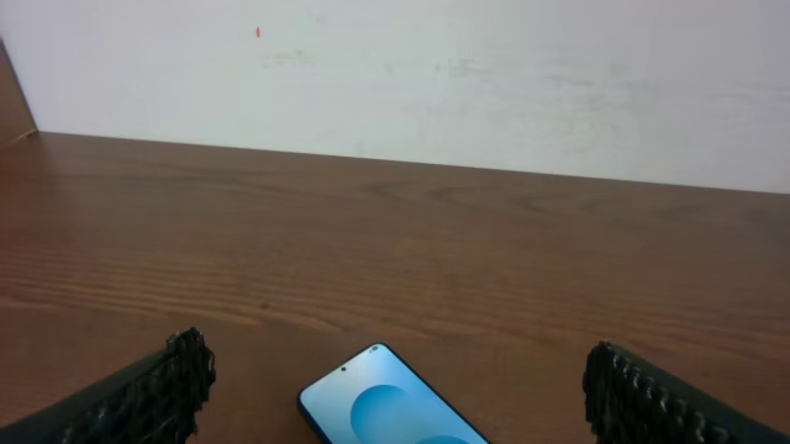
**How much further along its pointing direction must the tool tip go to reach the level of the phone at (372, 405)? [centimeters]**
10.7 centimeters

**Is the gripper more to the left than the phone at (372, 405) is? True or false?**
False

